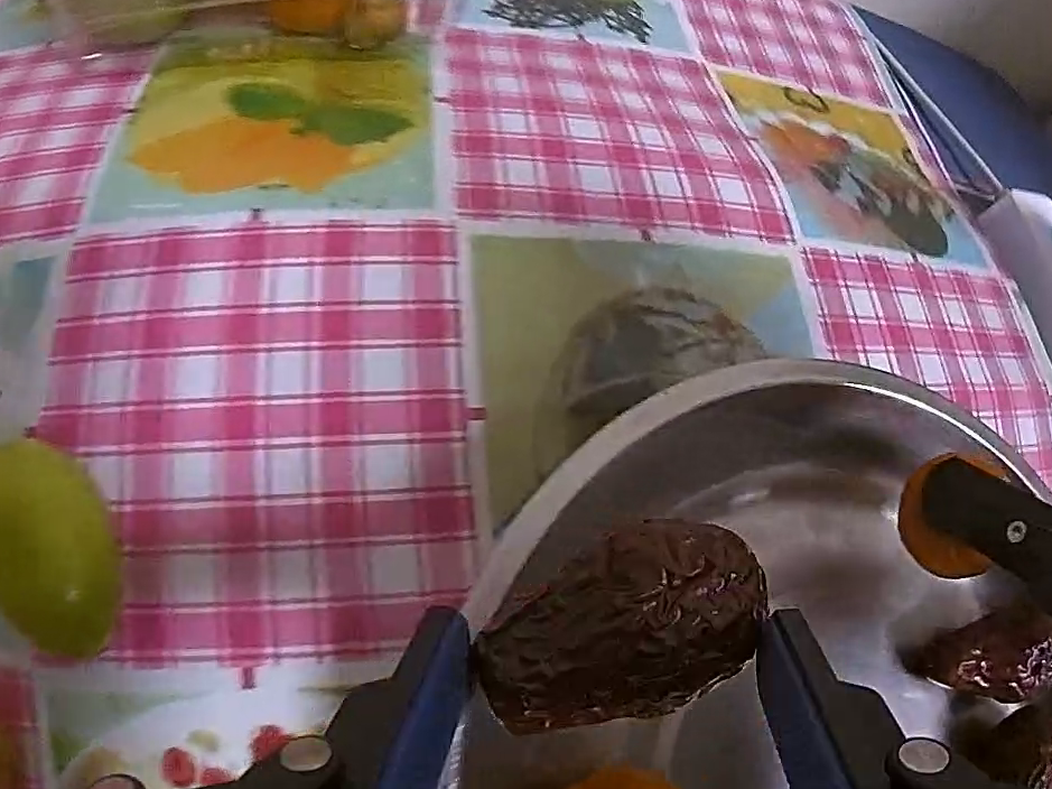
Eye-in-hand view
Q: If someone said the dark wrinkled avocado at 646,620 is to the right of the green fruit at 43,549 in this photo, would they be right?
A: yes
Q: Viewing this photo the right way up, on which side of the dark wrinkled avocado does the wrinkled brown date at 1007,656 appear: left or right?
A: right
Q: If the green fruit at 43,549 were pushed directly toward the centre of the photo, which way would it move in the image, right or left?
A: right
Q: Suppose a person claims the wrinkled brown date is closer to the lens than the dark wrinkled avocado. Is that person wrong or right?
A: wrong
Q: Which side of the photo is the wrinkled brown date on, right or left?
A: right
